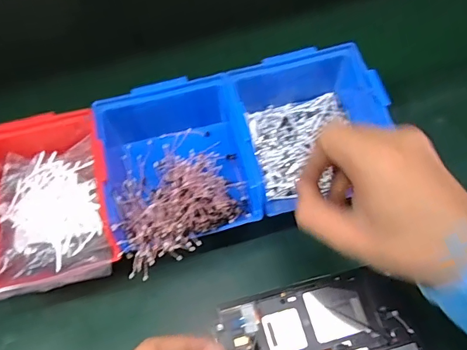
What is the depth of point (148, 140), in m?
0.354
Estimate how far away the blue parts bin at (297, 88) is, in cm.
39.1
